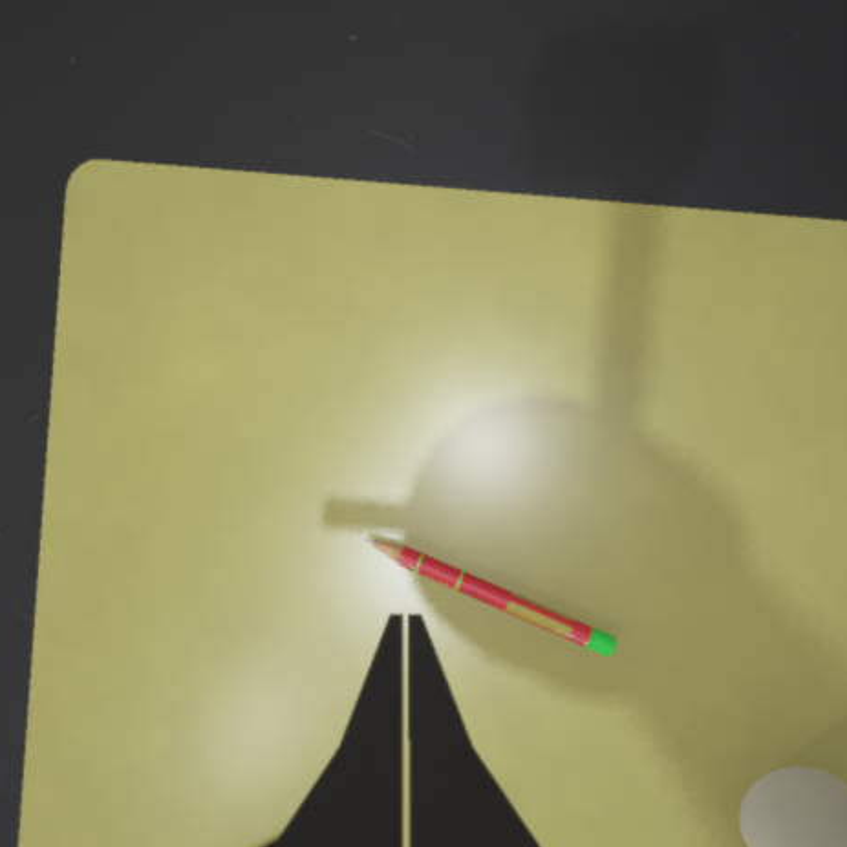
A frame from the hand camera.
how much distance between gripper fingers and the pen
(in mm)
~78 millimetres
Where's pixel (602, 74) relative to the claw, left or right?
right
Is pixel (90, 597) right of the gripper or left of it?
left
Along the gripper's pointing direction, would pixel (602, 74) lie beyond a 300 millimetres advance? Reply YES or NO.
NO
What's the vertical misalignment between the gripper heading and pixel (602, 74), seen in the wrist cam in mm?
up by 133 millimetres
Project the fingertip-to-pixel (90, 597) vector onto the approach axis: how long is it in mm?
~80 millimetres
